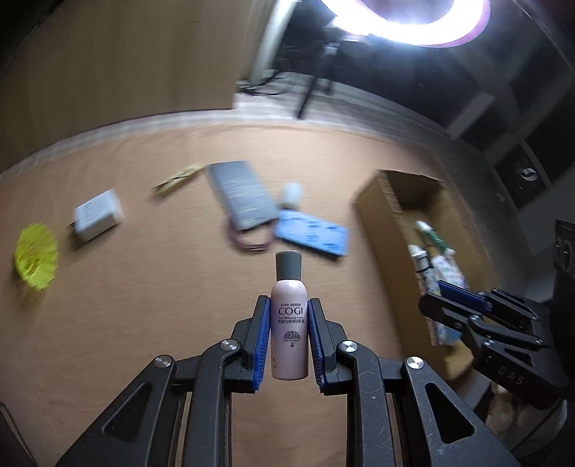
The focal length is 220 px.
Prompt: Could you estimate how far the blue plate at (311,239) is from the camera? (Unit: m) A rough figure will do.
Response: 0.23

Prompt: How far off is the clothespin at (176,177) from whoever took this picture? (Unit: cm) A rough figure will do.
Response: 21

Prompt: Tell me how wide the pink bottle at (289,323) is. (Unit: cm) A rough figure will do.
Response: 2

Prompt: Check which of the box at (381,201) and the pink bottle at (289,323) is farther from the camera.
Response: box

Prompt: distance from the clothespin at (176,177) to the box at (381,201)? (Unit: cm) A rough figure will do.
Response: 23

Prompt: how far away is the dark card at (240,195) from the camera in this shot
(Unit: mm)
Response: 234

